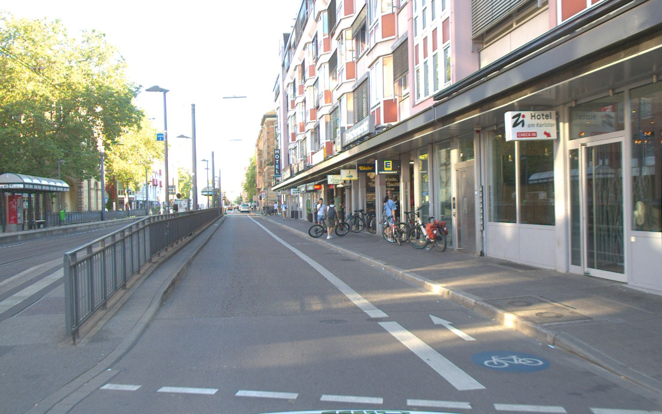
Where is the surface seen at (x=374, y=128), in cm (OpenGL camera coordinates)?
(148, 274, -2142)

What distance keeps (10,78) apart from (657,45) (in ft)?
184

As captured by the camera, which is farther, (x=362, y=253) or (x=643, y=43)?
(x=362, y=253)

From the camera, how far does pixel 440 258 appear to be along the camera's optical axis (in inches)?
545

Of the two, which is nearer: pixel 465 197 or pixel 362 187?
pixel 465 197

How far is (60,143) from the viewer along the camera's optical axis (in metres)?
54.4

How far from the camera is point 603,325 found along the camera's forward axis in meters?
6.50

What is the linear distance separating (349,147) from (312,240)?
14.3 feet

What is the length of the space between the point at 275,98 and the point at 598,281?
208 feet

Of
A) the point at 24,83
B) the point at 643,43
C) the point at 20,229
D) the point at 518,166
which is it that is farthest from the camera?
the point at 24,83

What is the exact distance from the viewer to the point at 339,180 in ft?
98.8

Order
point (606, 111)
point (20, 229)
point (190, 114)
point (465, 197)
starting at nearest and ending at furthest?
1. point (606, 111)
2. point (465, 197)
3. point (190, 114)
4. point (20, 229)

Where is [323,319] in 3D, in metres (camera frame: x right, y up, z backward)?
(-0.18, -1.54, -7.72)

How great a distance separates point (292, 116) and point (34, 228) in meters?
26.2

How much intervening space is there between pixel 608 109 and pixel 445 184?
19.7 feet

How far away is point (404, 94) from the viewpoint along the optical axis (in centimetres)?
1978

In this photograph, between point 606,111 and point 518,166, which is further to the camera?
point 518,166

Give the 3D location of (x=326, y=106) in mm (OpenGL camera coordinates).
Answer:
(-602, 5661, -34120)

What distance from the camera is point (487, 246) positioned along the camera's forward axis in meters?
13.5

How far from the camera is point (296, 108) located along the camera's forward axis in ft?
174

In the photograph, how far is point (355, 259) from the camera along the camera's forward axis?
627 inches

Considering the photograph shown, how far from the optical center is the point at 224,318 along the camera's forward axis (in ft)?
25.7

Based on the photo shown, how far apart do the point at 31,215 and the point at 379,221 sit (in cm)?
2369
